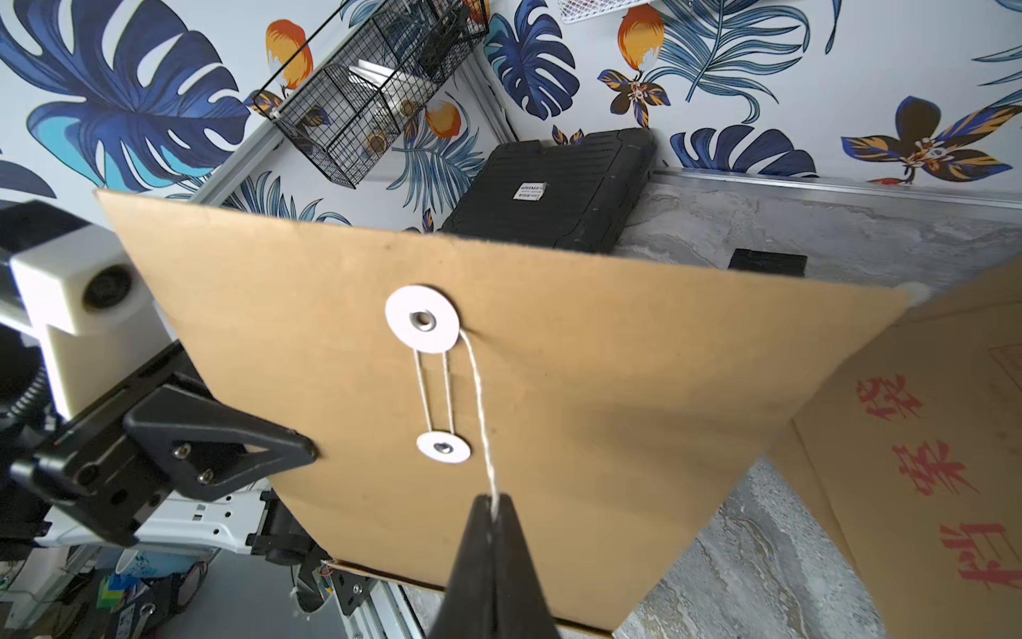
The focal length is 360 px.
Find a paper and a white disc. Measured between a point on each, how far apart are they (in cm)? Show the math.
Paper: pixel (651, 369), depth ≈ 10.7 cm
White disc: pixel (423, 322), depth ≈ 11.6 cm
Gap across the image ≈ 7.1 cm
Depth gap = 11.6 - 10.7 = 0.9 cm
Distance = sqrt(gap across the image^2 + depth gap^2) = sqrt(7.1^2 + 0.9^2) = 7.2 cm
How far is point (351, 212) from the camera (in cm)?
72.2
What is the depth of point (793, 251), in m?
0.453
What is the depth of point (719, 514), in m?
0.357
